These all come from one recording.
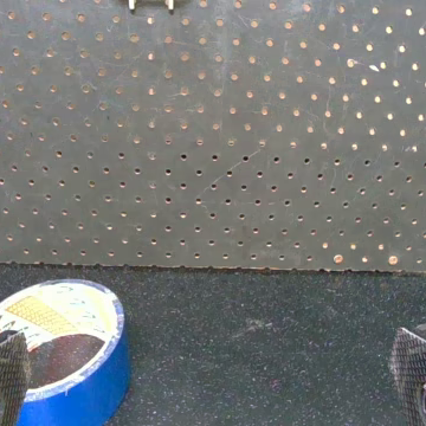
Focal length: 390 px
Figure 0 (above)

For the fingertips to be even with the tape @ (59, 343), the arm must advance 0.128 metres.
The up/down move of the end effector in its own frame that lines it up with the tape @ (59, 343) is 0.140 metres down.
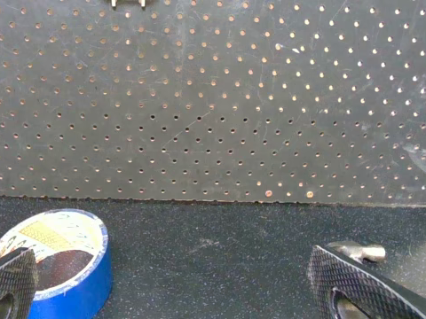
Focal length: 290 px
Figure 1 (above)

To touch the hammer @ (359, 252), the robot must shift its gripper 0.178 metres right, 0.136 metres down and 0.135 metres forward.
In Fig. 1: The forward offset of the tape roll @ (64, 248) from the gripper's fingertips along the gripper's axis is 0.135 metres.
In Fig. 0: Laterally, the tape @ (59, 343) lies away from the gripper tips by 0.112 metres left.
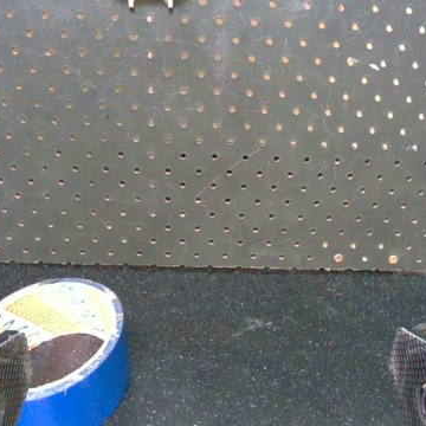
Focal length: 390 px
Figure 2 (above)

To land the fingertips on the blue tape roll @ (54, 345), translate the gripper 0.115 metres left, 0.139 metres down and 0.125 metres forward.
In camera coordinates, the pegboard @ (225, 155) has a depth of 0.318 metres.
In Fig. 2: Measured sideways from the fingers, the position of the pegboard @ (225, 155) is 0.007 metres right.
